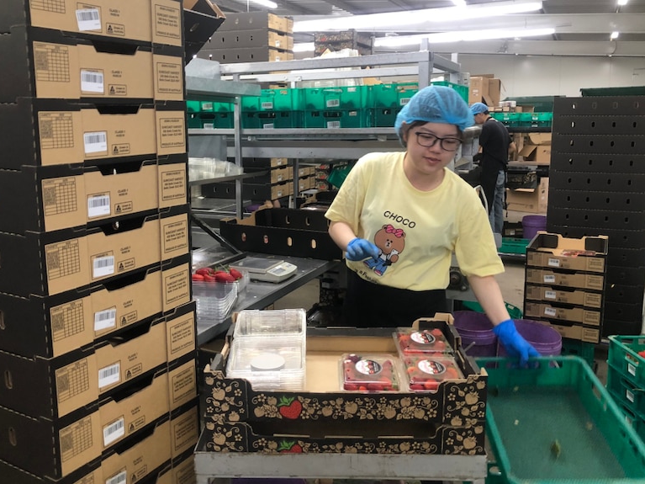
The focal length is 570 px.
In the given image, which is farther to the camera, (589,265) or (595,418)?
(589,265)

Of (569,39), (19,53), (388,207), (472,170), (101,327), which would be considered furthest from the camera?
(569,39)

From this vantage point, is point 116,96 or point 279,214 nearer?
point 116,96

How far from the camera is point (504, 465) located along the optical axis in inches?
45.3

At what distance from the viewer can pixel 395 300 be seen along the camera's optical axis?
6.41ft

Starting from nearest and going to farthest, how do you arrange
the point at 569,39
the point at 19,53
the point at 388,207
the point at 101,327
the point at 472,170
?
the point at 19,53 < the point at 101,327 < the point at 388,207 < the point at 472,170 < the point at 569,39

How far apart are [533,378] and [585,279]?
2.26 m

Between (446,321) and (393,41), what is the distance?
1105 centimetres

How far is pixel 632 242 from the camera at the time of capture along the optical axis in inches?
148

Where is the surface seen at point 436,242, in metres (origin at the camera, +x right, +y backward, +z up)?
(0.37, -1.88, 0.00)

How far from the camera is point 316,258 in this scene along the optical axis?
2.94 meters

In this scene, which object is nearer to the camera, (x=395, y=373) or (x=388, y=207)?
(x=395, y=373)

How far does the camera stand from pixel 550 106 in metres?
10.6

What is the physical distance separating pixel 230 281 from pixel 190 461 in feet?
2.42

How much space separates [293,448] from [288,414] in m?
0.08

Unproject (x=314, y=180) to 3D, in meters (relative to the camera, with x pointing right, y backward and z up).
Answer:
(-0.11, -8.00, 0.86)

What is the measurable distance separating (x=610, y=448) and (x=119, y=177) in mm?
1304

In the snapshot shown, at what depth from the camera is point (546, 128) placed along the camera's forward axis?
7803 mm

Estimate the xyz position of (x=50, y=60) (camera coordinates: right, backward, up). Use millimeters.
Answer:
(-560, -1168, 374)

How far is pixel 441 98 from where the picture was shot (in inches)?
69.3

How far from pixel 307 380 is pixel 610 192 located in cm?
311

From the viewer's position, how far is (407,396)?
1.16m

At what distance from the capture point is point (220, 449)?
3.90 feet
